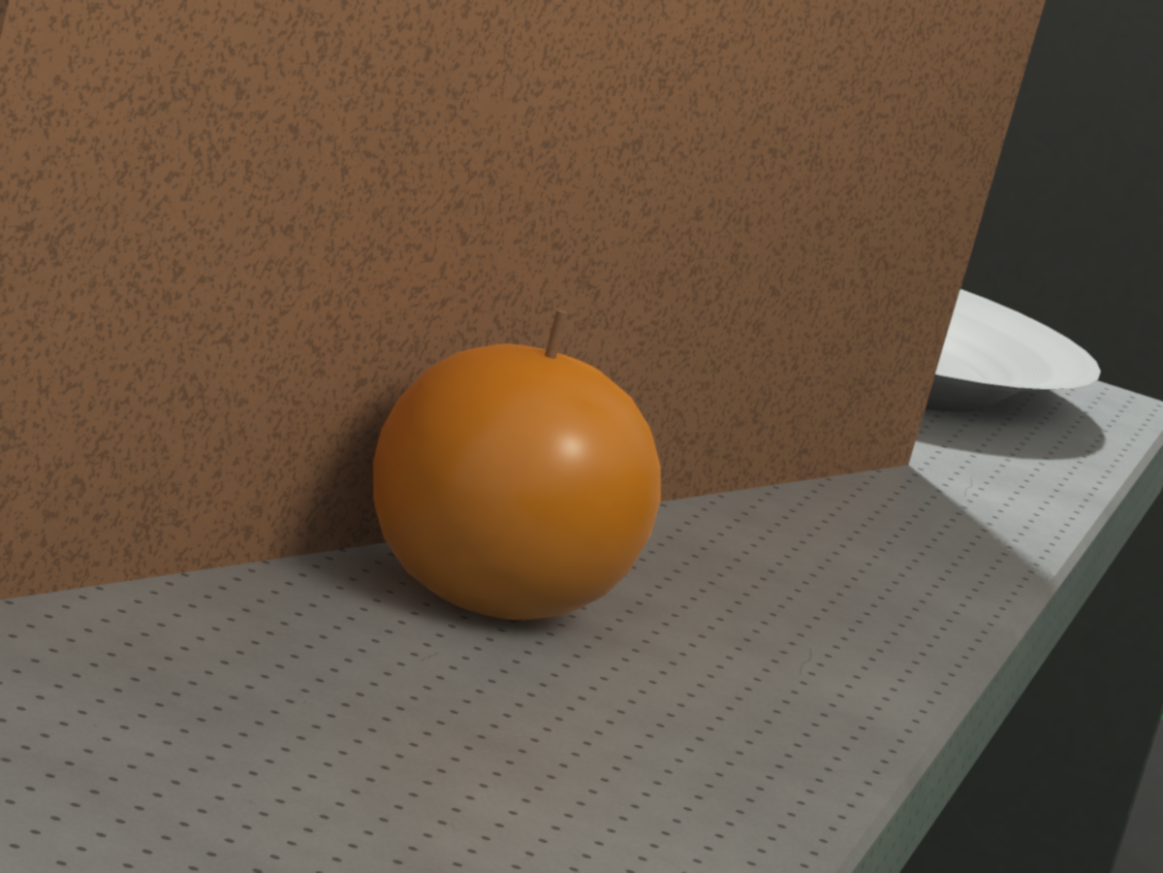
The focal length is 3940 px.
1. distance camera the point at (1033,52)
144.4cm.
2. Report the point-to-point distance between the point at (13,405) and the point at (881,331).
33.6cm.
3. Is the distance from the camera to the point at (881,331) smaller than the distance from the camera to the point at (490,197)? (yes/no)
No.
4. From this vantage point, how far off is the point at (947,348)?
120.4cm.
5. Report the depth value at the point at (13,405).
75.0cm.
